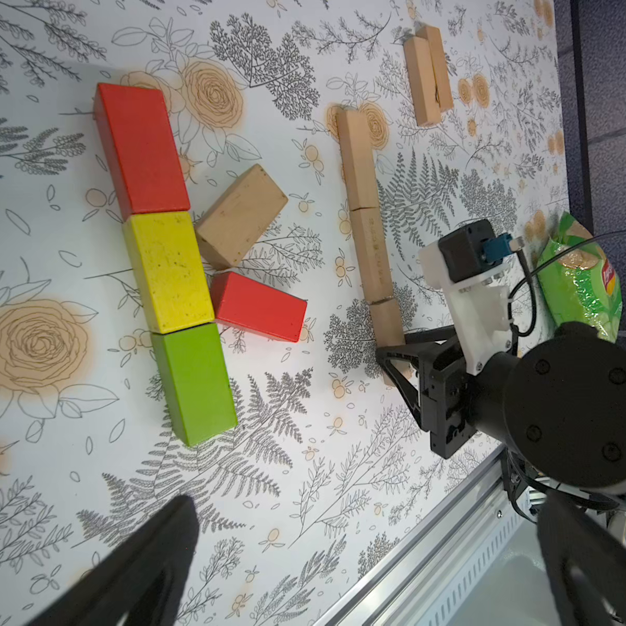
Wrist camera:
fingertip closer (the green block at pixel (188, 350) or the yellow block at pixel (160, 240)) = the green block
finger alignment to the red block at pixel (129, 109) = 12 cm left, then 9 cm up
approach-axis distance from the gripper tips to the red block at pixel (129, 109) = 14 cm
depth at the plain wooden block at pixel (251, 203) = 22 cm
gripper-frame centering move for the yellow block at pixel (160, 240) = 11 cm left, then 4 cm up
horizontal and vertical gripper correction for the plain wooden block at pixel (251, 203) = 7 cm left, then 5 cm up
